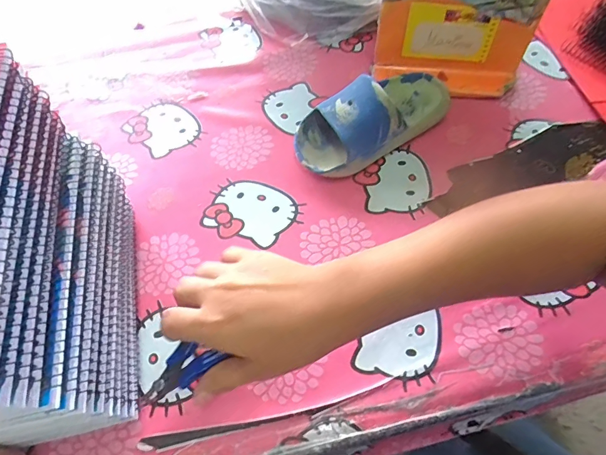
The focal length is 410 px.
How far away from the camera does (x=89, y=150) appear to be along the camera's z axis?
31.2 cm

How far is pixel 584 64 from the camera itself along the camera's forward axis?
49.3cm

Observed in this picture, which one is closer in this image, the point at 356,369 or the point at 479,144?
the point at 356,369

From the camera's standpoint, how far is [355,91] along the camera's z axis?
40.7 centimetres

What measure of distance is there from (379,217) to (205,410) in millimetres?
224

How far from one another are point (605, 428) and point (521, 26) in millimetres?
1081

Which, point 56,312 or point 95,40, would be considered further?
point 95,40

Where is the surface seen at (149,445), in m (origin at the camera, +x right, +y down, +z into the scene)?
(-0.112, 0.159, 0.300)

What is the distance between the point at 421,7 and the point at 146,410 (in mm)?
448

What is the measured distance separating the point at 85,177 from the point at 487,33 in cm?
41.2

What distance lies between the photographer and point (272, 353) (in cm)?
24.7

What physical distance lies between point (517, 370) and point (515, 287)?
0.09 meters

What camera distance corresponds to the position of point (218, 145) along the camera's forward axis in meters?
0.45

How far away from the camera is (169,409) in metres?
0.31

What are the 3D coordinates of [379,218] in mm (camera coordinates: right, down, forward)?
(73, -9, 391)

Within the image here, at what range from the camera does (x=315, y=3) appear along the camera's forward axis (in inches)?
18.50

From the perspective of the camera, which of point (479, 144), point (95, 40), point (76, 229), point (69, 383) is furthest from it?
point (95, 40)

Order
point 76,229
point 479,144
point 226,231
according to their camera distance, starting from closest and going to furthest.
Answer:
point 76,229
point 226,231
point 479,144

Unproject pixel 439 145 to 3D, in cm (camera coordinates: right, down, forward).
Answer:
(14.6, -8.8, 43.9)

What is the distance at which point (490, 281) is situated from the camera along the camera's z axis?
27.1cm

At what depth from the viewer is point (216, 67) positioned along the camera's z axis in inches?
20.27

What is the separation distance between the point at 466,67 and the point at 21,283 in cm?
45.9

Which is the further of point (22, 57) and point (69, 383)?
point (22, 57)
